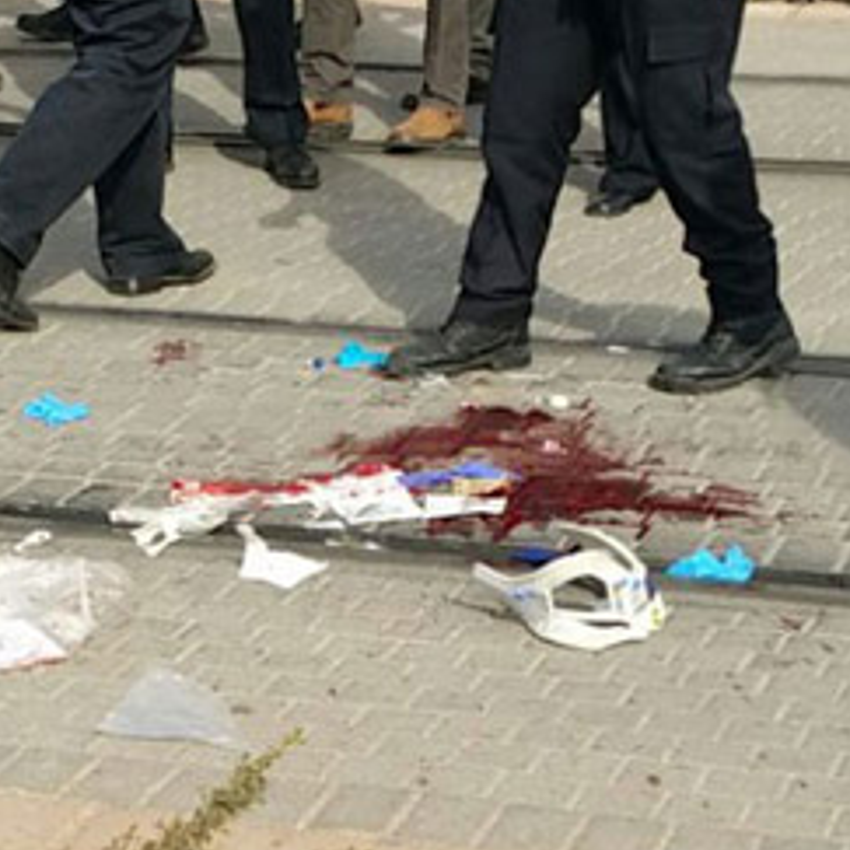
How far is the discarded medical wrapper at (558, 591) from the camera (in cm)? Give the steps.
Opposite edges: (477, 584), (655, 584)
Actual size ≈ 30.2 cm
Apparent size = 655 - 477 = 178 px
Focal length ≈ 2650 px
Depth = focal length * actual size / apparent size = 2650 * 30.2 / 178 = 449.6 cm
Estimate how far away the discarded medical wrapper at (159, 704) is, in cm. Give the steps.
Opposite edges: (99, 724), (237, 736)
Actual size ≈ 21.7 cm
Apparent size = sqrt((237 - 99)^2 + (736 - 724)^2) = 139 px
Depth = focal length * actual size / apparent size = 2650 * 21.7 / 139 = 413.7 cm
